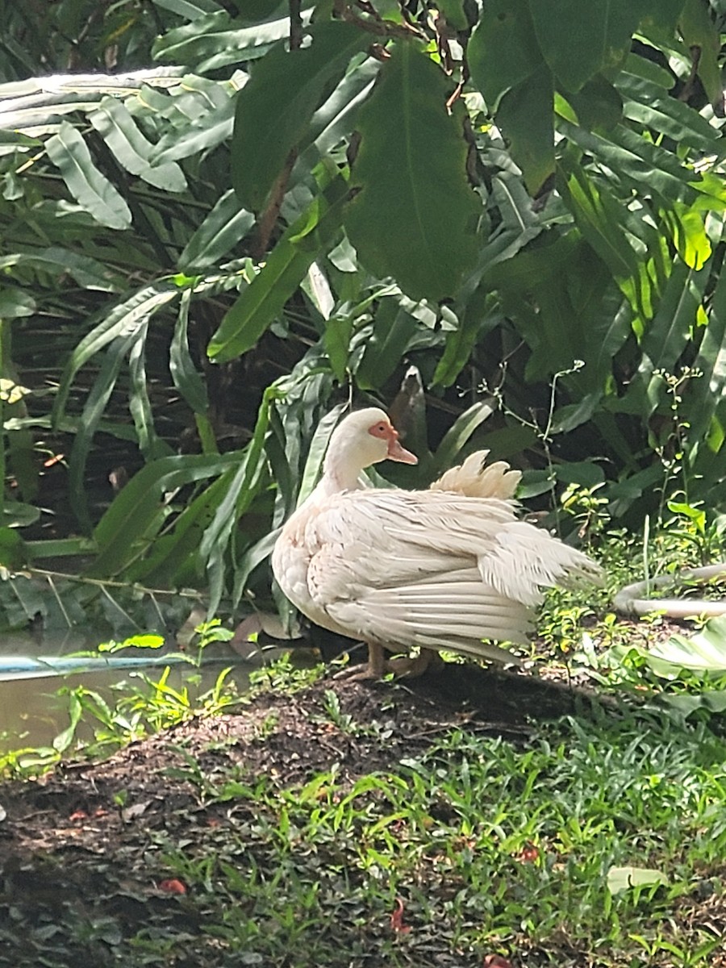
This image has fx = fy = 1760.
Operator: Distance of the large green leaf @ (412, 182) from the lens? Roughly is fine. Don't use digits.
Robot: seven feet
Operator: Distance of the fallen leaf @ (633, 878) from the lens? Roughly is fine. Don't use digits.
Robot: eight feet
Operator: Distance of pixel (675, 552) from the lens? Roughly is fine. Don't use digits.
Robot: twelve feet
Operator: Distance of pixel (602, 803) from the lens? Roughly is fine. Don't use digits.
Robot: nine feet
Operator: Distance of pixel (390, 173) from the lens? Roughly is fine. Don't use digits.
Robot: seven feet
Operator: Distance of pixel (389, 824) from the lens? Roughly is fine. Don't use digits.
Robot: nine feet
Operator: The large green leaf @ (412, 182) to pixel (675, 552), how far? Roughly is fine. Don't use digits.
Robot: six feet
